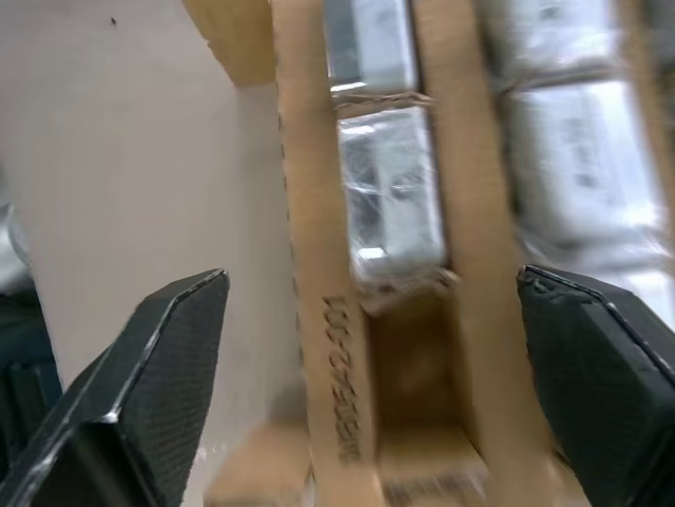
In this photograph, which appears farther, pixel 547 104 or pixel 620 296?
pixel 547 104

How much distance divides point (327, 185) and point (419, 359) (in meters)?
0.052

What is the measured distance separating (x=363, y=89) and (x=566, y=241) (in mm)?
60

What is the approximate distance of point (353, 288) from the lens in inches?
4.04

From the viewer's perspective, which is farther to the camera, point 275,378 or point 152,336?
point 275,378

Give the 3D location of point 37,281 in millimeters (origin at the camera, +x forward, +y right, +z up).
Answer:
(163, -116, -12)

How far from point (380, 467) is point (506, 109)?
0.093 meters

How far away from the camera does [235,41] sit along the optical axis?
13.6 centimetres

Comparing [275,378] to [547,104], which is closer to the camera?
[547,104]

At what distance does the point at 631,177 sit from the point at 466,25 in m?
0.055

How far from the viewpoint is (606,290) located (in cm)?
7.1

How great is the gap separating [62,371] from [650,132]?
8.06 inches

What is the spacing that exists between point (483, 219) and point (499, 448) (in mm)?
53

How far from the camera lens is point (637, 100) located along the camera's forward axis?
0.339 ft

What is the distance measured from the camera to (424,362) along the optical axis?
11.0 centimetres

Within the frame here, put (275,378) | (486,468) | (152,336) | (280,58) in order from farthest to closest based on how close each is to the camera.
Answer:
1. (275,378)
2. (280,58)
3. (486,468)
4. (152,336)

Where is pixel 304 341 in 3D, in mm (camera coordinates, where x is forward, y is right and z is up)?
(104, -7, -22)

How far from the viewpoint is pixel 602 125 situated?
0.327 ft

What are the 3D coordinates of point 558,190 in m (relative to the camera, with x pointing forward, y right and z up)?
(0.099, 0.054, 0.015)

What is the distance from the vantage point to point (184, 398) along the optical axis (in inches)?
2.84

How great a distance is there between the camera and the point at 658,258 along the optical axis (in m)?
0.094

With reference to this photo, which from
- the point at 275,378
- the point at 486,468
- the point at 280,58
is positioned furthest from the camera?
the point at 275,378

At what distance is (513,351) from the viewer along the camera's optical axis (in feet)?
0.319
